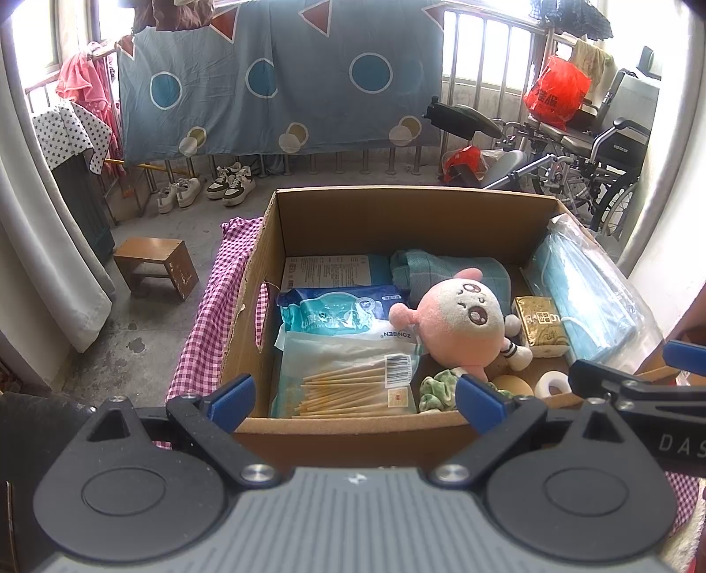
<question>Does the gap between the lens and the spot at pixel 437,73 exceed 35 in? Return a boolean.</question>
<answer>True</answer>
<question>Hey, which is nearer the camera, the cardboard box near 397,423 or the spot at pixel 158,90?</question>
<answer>The cardboard box near 397,423</answer>
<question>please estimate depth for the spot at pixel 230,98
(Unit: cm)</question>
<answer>Approximately 138.0 cm</answer>
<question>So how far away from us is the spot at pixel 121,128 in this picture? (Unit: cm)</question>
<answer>Approximately 137.1 cm</answer>
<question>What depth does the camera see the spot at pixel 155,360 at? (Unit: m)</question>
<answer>Approximately 0.887 m</answer>
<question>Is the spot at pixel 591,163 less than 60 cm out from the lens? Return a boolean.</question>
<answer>False</answer>
